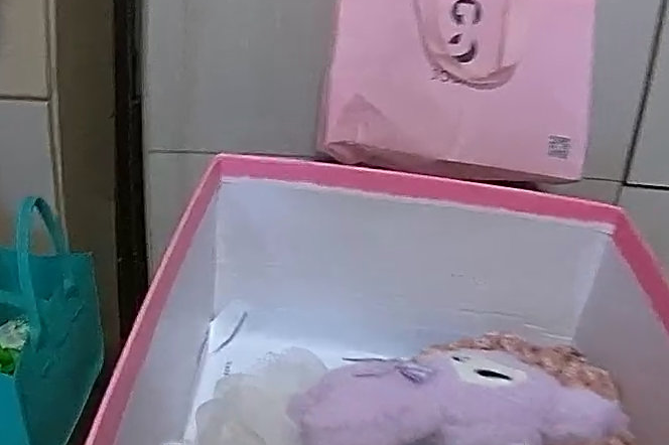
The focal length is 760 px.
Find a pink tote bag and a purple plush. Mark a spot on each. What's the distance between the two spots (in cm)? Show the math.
Pink tote bag: pixel (461, 66), depth ~ 85.6 cm
Purple plush: pixel (444, 403), depth ~ 26.3 cm
Difference across the image ~ 32.0 cm
Depth difference = 85.6 - 26.3 = 59.3 cm
Distance = sqrt(difference across the image**2 + depth difference**2) = sqrt(32.0**2 + 59.3**2) = 67.4 cm
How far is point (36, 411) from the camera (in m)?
0.864
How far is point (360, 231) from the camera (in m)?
0.371
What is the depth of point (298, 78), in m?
0.975
